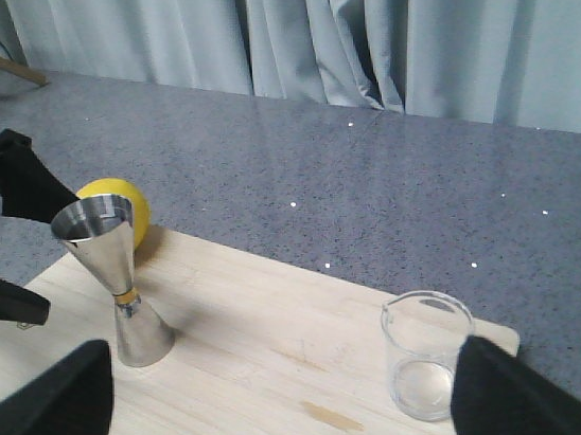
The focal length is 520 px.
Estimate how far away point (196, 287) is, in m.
0.419
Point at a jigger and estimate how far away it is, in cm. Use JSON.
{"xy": [92, 225], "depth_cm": 31.5}
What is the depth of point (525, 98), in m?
0.608
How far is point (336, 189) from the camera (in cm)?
54.3
